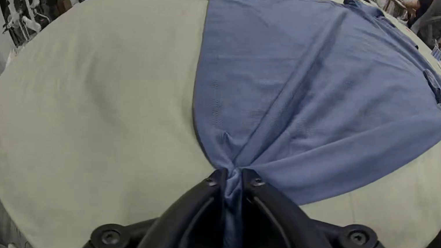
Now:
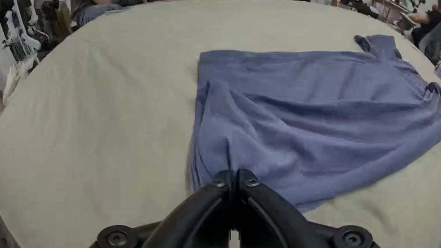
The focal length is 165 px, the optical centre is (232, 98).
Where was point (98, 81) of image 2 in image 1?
[102, 22]
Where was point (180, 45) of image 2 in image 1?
out of view
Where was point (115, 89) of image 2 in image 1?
[118, 23]
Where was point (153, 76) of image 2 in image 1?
[154, 13]
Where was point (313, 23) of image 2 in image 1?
out of view
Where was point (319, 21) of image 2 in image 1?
out of view
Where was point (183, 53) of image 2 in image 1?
[183, 1]
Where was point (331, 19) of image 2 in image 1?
out of view
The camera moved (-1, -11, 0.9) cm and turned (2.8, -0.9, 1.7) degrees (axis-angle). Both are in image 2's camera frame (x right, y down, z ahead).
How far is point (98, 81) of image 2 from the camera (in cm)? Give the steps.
Match in image 1: (102, 22)
Lens distortion: too large to triangulate
Depth by eye: about 27.0 cm
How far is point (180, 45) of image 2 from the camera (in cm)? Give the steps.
Match in image 1: out of view, so can't triangulate
Depth by eye: about 35.7 cm
